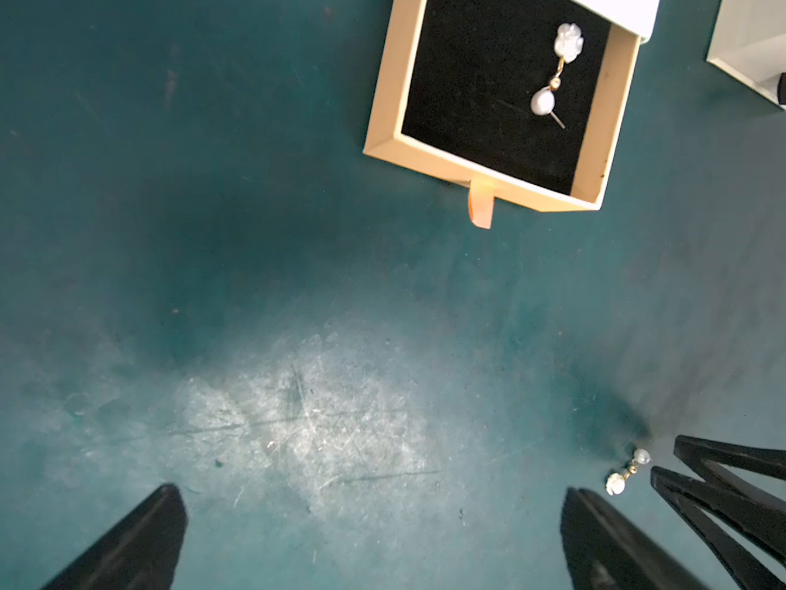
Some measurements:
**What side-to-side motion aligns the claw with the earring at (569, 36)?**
2.8 in to the right

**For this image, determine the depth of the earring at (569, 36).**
5.6 in

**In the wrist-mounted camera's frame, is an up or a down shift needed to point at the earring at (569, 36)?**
up

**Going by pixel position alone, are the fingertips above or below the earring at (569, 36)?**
below

